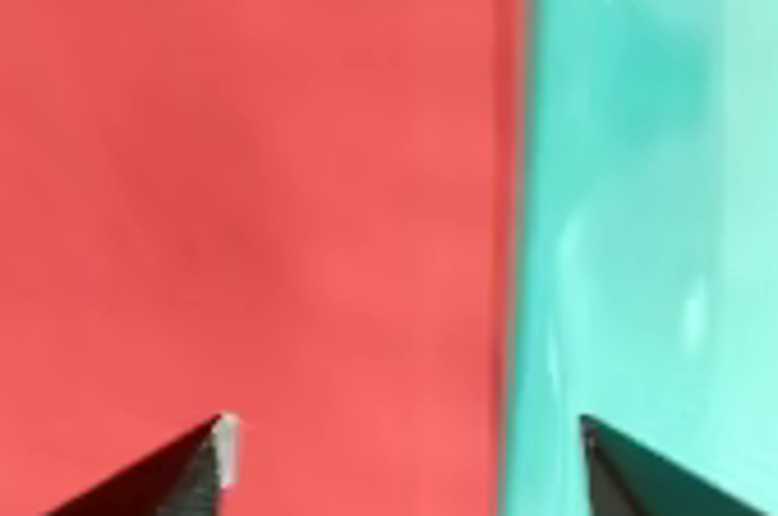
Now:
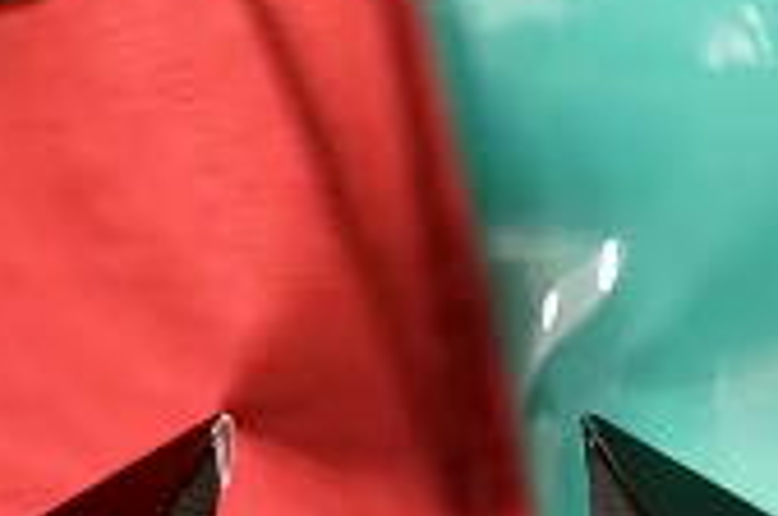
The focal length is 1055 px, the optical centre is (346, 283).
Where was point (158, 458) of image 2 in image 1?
on the gripper
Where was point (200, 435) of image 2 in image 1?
on the gripper
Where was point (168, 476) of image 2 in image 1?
on the gripper
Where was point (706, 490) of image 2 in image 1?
on the gripper
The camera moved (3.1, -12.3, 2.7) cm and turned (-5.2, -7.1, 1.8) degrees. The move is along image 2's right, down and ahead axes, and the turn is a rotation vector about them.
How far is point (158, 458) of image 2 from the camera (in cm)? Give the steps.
Match in image 1: it moves with the camera, so can't triangulate
Depth by eye ≈ 14.8 cm
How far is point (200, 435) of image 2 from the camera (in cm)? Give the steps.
Match in image 1: it moves with the camera, so can't triangulate
Depth by eye ≈ 15.7 cm
